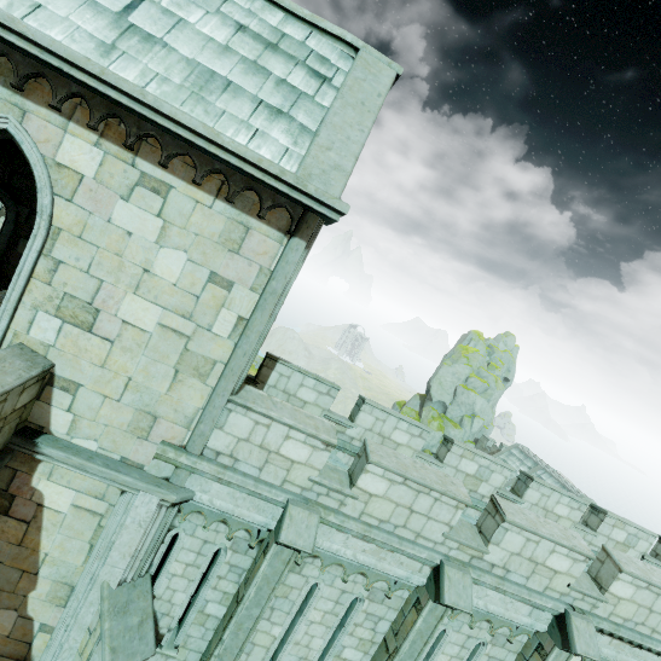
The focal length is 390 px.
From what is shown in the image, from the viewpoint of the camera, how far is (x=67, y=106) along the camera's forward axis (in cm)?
553

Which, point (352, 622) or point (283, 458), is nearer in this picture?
point (283, 458)

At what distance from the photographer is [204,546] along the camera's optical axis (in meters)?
7.63

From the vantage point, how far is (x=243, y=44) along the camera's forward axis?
5888mm

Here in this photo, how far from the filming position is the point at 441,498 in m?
7.91

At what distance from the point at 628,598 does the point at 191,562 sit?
31.4 feet

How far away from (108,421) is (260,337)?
300cm

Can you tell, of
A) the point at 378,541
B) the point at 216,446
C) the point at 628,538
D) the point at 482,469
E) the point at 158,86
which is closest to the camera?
the point at 158,86

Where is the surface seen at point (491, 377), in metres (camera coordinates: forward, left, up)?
(48.50, -19.64, -5.63)

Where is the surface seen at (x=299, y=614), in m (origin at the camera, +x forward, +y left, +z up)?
(8.44, 0.68, -5.97)

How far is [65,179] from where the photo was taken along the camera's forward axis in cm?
574

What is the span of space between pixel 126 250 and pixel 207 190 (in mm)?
1635

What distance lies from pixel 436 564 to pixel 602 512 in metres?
8.44

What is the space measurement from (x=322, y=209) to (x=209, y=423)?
415 cm

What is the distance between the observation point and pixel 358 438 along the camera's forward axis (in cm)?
1114

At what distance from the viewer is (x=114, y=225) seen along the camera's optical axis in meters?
5.98

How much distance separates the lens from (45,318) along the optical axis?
613cm

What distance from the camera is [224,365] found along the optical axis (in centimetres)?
672

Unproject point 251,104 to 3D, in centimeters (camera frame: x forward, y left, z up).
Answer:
(568, 120, 344)

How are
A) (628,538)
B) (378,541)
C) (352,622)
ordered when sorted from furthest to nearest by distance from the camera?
(628,538) → (352,622) → (378,541)

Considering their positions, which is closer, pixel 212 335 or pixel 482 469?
pixel 212 335

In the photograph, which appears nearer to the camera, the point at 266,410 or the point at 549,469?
the point at 266,410

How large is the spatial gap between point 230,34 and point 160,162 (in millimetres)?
2332
